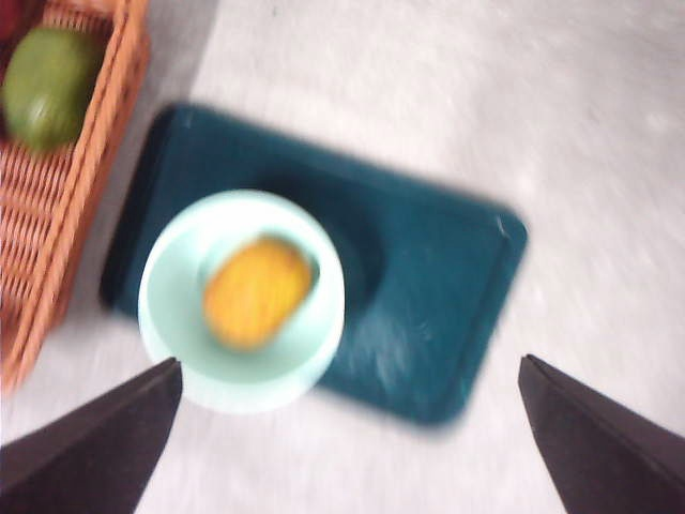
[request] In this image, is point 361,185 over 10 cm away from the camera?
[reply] yes
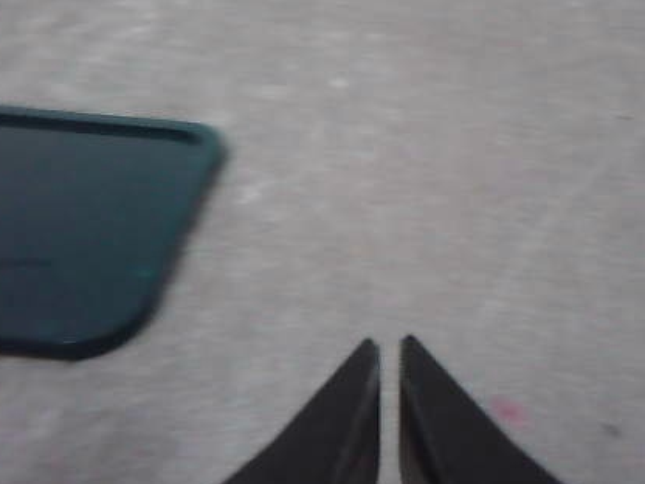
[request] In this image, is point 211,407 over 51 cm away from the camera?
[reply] no
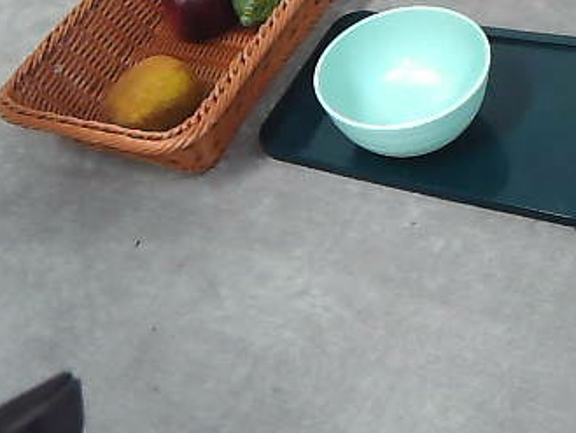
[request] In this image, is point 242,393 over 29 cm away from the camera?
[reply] yes
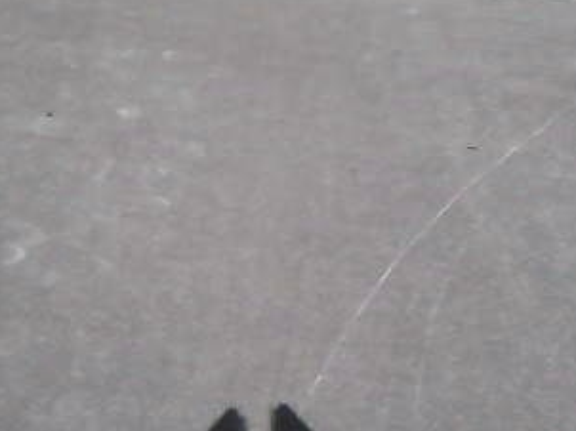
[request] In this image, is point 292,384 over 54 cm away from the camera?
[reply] no
